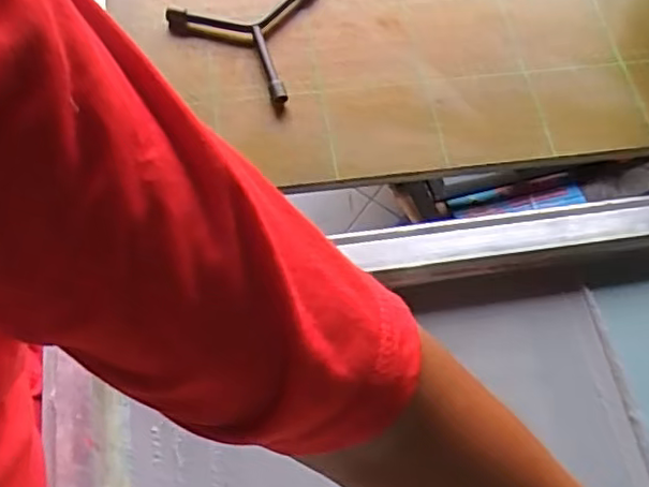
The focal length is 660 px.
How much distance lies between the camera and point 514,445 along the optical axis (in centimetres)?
26.9

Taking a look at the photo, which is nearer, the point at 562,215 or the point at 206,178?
the point at 206,178

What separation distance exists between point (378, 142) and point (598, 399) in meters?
0.274

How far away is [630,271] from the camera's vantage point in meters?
0.573

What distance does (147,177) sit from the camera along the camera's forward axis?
0.658ft

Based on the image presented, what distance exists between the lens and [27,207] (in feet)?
0.609

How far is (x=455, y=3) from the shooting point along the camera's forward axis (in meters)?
0.673

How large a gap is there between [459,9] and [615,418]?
1.341 feet

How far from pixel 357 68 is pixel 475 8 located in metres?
0.149

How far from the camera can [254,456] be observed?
0.487 m

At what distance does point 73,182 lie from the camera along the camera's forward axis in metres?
0.188

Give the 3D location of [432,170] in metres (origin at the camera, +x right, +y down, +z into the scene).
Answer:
(0.097, -0.067, 0.600)

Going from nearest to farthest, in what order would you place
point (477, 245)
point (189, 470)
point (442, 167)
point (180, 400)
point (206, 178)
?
point (206, 178) → point (180, 400) → point (189, 470) → point (477, 245) → point (442, 167)

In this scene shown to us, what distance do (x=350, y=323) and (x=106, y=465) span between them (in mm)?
318

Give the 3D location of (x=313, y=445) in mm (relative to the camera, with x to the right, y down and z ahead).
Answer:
(-4, 76, 259)

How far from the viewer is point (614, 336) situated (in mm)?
544

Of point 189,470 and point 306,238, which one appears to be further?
point 189,470

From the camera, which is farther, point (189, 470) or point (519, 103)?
point (519, 103)

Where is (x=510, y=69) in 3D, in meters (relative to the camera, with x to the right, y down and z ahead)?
(0.180, -0.170, 0.642)

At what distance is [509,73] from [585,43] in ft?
0.304

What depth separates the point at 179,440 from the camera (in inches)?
19.27

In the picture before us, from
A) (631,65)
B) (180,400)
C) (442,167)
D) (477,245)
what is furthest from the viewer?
(631,65)

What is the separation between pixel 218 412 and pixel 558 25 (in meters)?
0.588
